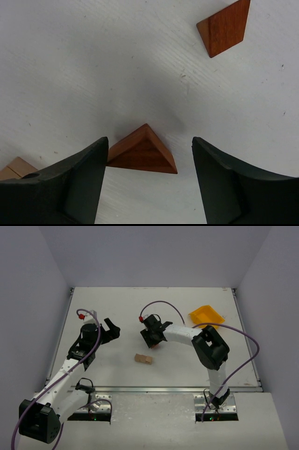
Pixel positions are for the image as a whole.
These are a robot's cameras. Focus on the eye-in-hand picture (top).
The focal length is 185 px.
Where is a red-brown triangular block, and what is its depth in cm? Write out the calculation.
Position in the image: (142, 154)
Opposite edges: (141, 170), (147, 123)
Span in pixels = √((147 - 141)² + (170 - 123)²) = 47 px
Actual span ≈ 3.9 cm
Distance = focal length × actual span / span in pixels = 185 × 3.9 / 47 = 15.4 cm
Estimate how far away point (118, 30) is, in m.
0.137
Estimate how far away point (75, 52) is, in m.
0.140
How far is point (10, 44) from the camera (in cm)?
13.6
